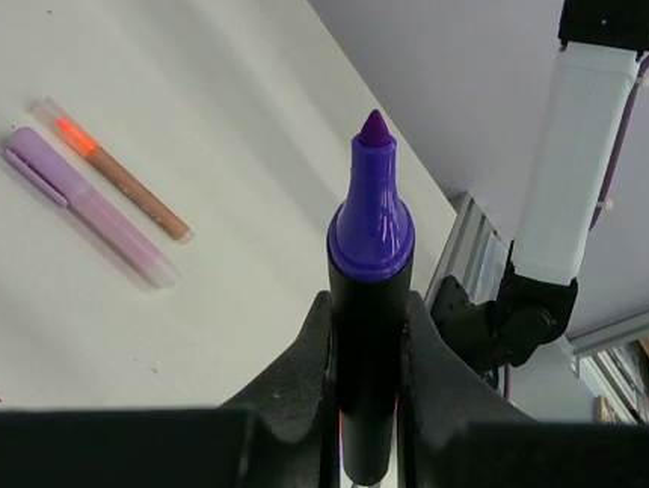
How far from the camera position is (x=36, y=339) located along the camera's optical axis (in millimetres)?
305

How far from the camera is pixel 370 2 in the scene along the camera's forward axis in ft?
2.420

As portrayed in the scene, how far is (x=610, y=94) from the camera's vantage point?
1.291ft

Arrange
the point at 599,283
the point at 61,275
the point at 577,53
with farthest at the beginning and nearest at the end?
1. the point at 599,283
2. the point at 577,53
3. the point at 61,275

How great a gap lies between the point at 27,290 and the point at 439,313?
393 mm

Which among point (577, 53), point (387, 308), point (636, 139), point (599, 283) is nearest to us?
point (387, 308)

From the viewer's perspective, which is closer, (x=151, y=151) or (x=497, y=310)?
(x=151, y=151)

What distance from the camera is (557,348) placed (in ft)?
2.716

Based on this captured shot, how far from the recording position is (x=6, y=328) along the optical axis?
0.974 feet

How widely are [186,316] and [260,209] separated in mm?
126

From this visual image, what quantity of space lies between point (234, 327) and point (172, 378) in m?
0.062

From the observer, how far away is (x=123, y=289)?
353mm

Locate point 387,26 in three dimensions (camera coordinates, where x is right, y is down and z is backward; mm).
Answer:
(80, -278, -745)

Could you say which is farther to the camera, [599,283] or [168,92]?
[599,283]

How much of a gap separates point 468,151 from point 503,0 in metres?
0.199

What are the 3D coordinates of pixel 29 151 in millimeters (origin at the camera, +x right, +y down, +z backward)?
(-156, -49, -327)

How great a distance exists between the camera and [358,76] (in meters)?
0.722

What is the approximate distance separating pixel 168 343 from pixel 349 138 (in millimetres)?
349

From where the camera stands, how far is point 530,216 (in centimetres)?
46.0

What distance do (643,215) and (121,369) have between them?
0.682 meters

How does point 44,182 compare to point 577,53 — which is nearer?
point 44,182

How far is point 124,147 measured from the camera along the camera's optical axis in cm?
40.0

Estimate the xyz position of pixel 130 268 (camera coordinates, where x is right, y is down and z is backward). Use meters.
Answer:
(-0.114, 0.014, -0.362)
